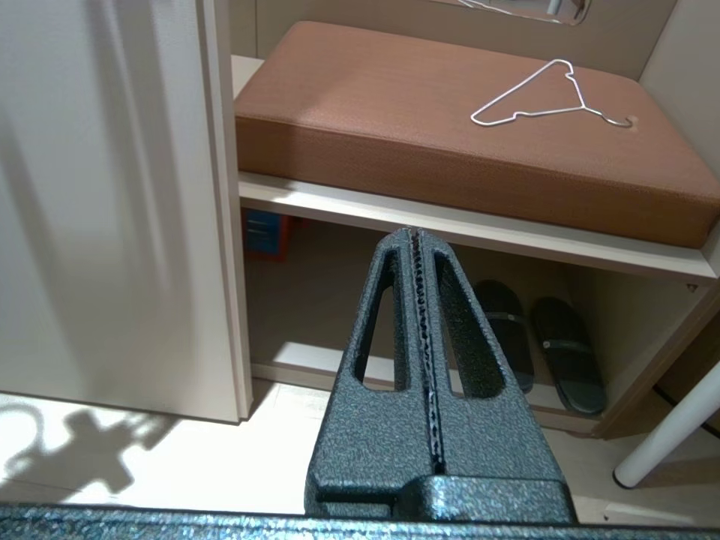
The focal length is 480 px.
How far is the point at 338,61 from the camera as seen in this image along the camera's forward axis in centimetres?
79.4

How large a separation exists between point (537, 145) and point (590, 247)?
15.7 centimetres

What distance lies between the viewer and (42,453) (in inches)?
31.13

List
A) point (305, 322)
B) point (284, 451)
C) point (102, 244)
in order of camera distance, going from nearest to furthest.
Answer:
point (102, 244)
point (284, 451)
point (305, 322)

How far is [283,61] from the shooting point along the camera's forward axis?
76.7cm

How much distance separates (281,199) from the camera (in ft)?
2.157

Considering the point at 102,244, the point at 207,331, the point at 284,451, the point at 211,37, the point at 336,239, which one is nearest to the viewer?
the point at 211,37

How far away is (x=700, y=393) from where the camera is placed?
690mm

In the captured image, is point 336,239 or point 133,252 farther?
point 336,239

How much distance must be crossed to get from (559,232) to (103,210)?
58.9 centimetres

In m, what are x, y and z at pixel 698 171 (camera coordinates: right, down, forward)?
(0.469, -0.137, 0.659)

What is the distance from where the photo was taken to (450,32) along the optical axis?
95.5 centimetres

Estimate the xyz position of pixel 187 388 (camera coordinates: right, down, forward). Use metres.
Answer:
(-0.287, 0.198, 0.803)

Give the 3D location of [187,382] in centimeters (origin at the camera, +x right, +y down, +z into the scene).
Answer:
(-28.5, 18.5, 79.3)

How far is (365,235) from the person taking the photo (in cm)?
117.0

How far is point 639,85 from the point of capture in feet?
3.137

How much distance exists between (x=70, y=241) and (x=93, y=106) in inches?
7.92

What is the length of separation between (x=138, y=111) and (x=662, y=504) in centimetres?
104.0

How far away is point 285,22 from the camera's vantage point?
0.981m

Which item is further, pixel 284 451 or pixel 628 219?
pixel 284 451

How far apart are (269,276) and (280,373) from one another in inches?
9.04

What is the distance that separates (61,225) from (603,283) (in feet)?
3.022

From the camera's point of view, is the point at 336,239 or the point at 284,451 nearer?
the point at 284,451
